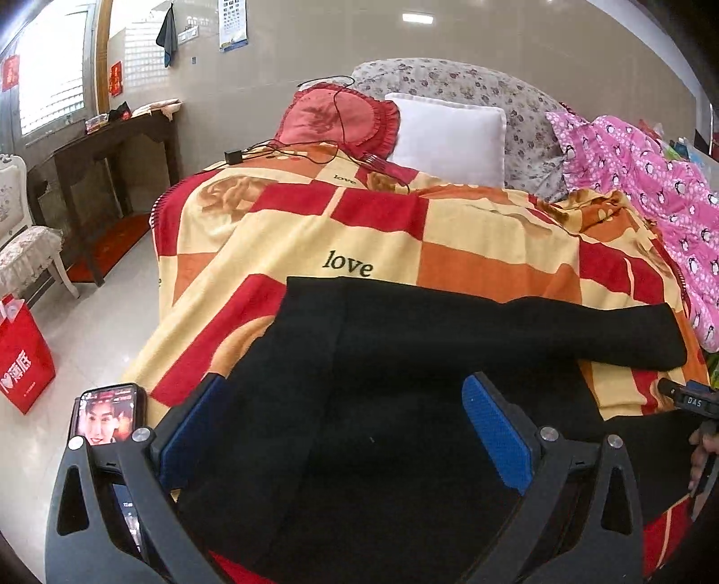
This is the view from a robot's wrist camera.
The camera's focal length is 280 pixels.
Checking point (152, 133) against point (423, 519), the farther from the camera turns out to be point (152, 133).
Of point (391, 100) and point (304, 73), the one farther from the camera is point (304, 73).
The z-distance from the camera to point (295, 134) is 78.5 cm.
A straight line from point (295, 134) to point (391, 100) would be 33.6 cm long.
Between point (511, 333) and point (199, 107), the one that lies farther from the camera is point (199, 107).
